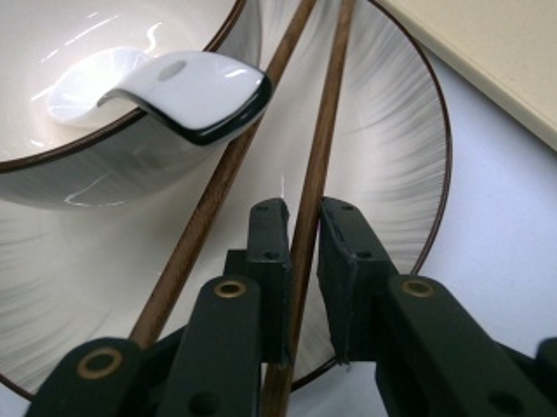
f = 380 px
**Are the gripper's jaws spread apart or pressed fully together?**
Spread slightly apart

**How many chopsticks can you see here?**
Two chopsticks

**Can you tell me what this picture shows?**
A dark gripper is positioned over a pale plate with brown wooden chopsticks, beside a bowl with a white spoon resting in it.

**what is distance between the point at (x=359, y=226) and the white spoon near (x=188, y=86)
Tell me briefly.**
The distance from the point at (x=359, y=226) to the white spoon near (x=188, y=86) is 4.9cm.

